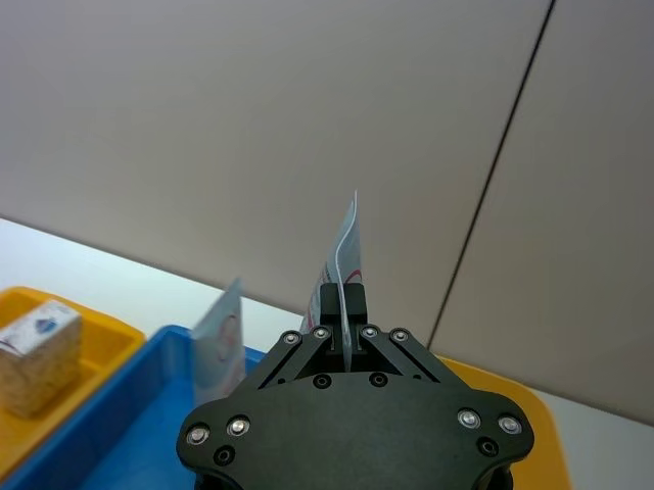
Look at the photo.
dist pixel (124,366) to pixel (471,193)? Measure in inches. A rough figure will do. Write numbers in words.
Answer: fifteen inches
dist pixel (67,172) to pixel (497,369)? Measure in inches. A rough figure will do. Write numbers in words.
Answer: twenty-five inches
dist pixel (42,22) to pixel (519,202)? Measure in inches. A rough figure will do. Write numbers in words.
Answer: twenty-two inches
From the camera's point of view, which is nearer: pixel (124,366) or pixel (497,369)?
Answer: pixel (124,366)
